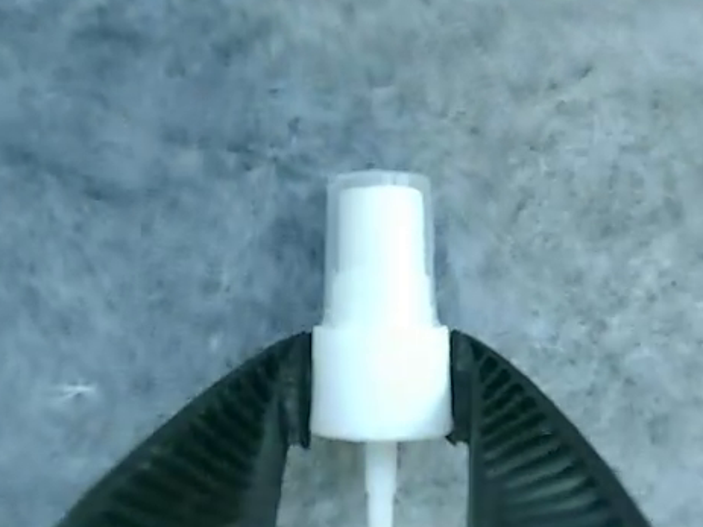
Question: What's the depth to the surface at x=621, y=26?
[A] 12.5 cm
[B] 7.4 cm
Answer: A

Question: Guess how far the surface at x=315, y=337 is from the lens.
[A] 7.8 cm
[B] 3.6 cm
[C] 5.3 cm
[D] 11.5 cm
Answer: D

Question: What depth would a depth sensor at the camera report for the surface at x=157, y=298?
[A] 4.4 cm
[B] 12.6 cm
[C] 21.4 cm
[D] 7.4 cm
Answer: B

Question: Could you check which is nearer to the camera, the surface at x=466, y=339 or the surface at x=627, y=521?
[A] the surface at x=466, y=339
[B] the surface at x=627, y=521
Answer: B

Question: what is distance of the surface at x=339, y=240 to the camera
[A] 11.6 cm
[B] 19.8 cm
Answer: A

